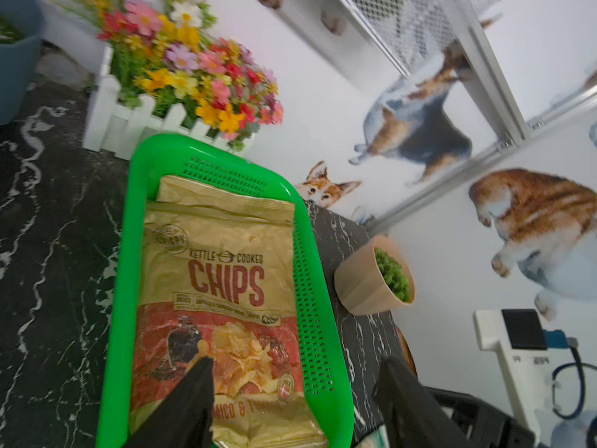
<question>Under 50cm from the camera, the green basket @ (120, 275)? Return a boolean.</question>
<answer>true</answer>
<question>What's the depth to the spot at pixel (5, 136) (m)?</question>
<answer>0.308m</answer>
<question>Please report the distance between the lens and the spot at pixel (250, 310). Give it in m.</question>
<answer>0.369m</answer>
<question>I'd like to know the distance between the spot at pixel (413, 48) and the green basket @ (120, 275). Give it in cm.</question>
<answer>37.0cm</answer>
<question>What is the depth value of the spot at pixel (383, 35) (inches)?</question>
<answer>11.0in</answer>
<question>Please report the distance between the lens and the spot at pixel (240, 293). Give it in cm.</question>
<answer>37.4cm</answer>
